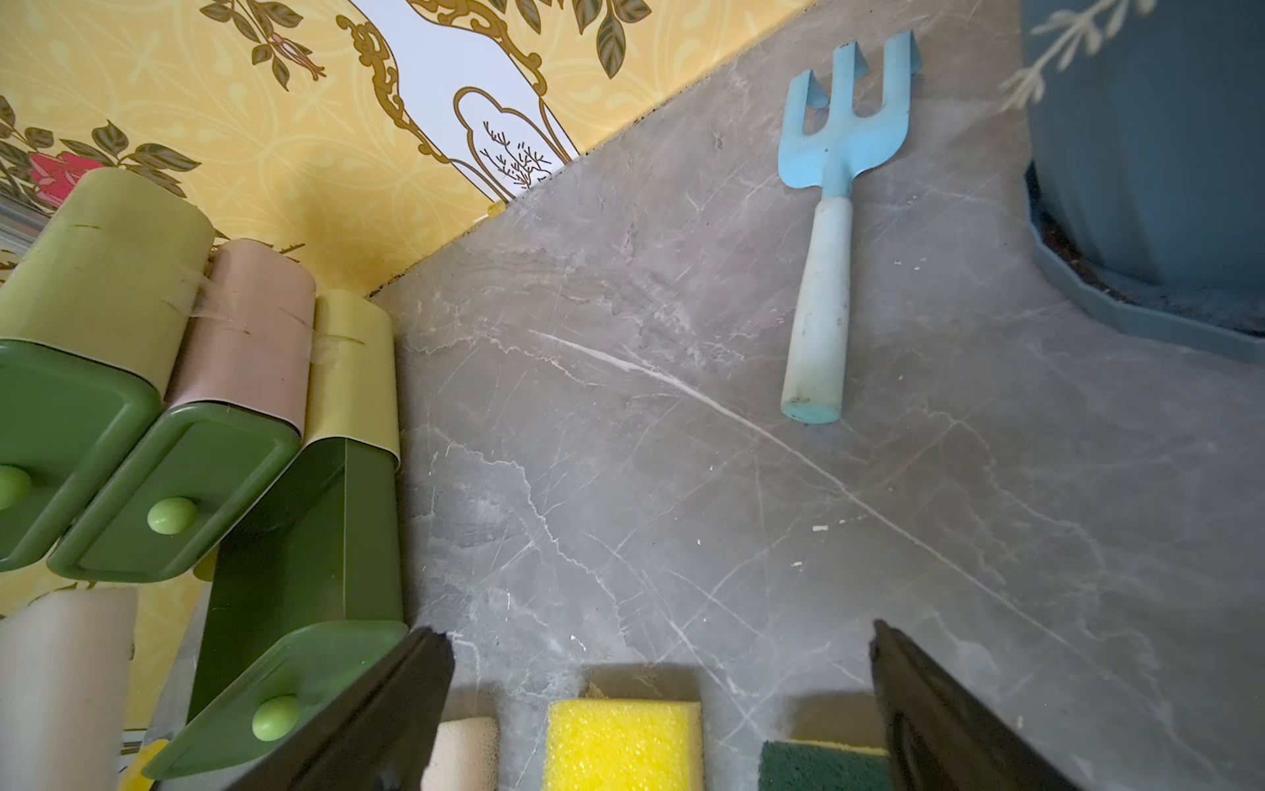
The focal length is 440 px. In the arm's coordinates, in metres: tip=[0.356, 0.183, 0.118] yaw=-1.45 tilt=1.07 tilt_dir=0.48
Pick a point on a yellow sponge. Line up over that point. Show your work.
Yellow sponge: at (621, 745)
Going straight down, the gripper lands at: (802, 657)
Error right in the image ~ -0.074 m
Error up in the image ~ -0.031 m
Image right, in the arm's axes = (cos(yaw), sin(yaw)) = (cos(-1.45), sin(-1.45)) = (0.121, -0.993)
Image up, in the arm's axes = (-sin(yaw), cos(yaw)) = (0.993, 0.121)
Move = error right * image right + error up * image up = -0.074 * (0.121, -0.993) + (-0.031) * (0.993, 0.121) = (-0.040, 0.070) m
Goal = tip + move = (0.356, 0.183) + (-0.040, 0.070) = (0.316, 0.253) m
Length of the move = sqrt((-0.040)**2 + 0.070**2) = 0.081 m
Already lined up (within 0.02 m)? 0.081 >= 0.02, so no
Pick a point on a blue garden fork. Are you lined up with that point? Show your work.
Blue garden fork: at (823, 157)
Going straight down, the gripper lands at: (802, 657)
Error right in the image ~ 0.053 m
Error up in the image ~ 0.212 m
Image right, in the arm's axes = (cos(yaw), sin(yaw)) = (cos(-1.45), sin(-1.45)) = (0.121, -0.993)
Image up, in the arm's axes = (-sin(yaw), cos(yaw)) = (0.993, 0.121)
Move = error right * image right + error up * image up = 0.053 * (0.121, -0.993) + 0.212 * (0.993, 0.121) = (0.217, -0.027) m
Goal = tip + move = (0.356, 0.183) + (0.217, -0.027) = (0.573, 0.156) m
Length of the move = sqrt(0.217**2 + (-0.027)**2) = 0.219 m
Lined up (within 0.02 m)? 0.219 >= 0.02, so no
